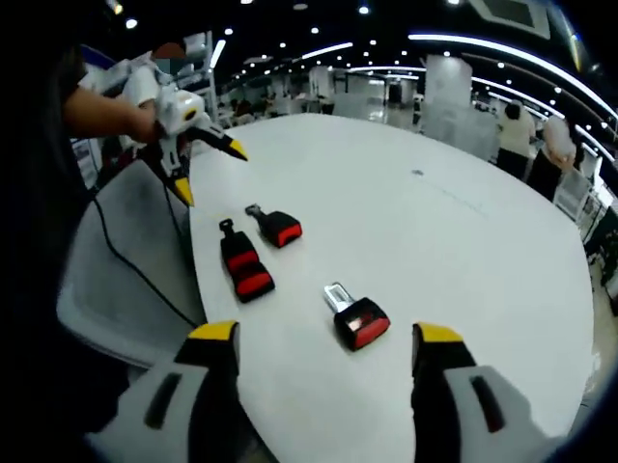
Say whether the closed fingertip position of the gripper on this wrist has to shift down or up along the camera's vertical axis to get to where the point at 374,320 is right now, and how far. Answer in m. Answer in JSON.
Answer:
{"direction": "down", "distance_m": 0.027}

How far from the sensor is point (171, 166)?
10.30 inches

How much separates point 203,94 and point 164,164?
2.001 metres

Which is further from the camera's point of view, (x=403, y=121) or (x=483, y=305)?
(x=403, y=121)

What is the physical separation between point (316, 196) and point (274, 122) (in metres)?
1.312

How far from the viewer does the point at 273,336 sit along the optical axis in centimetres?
21.3

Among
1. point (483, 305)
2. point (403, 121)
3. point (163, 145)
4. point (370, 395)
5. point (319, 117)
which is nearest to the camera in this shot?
point (370, 395)

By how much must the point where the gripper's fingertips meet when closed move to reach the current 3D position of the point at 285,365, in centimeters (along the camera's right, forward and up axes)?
(-3.7, 6.0, -7.7)

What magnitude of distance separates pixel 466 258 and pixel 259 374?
352mm

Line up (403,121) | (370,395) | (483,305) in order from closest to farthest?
(370,395) < (483,305) < (403,121)

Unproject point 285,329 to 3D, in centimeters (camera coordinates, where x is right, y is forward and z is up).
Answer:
(-3.6, 21.9, -11.0)

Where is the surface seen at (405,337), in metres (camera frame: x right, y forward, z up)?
(0.103, 0.199, -0.118)

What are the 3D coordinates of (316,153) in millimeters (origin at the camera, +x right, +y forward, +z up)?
(1, 686, 292)

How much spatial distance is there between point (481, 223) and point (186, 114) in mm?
605

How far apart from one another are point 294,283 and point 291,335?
0.076m

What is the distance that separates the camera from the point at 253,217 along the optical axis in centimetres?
39.7

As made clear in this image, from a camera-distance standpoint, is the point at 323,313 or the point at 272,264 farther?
the point at 272,264

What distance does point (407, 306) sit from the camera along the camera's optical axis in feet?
0.756

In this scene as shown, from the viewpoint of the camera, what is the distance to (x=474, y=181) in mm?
513

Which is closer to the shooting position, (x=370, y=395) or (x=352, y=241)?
(x=370, y=395)

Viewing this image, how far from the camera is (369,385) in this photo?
6.39 inches

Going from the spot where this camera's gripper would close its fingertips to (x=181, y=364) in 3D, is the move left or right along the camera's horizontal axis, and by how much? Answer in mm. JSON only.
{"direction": "left", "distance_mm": 60}

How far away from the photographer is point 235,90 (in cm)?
415.1

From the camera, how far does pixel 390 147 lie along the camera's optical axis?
2.480 feet

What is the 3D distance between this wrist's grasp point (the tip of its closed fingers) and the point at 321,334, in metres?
0.101

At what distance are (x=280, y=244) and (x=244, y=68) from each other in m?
6.167

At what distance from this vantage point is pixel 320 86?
400.0 cm
